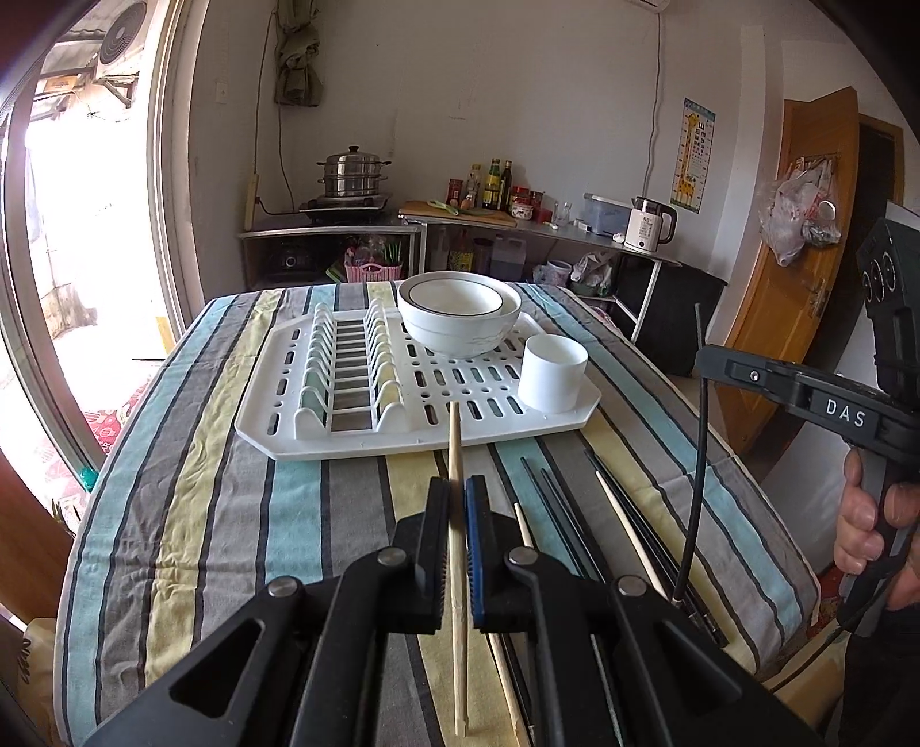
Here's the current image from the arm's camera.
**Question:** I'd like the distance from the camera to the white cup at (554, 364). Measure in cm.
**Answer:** 32.7 cm

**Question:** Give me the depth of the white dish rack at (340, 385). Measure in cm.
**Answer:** 37.3 cm

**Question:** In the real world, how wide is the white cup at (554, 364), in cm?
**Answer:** 6.3 cm

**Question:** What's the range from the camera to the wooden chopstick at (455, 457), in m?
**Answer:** 0.136 m

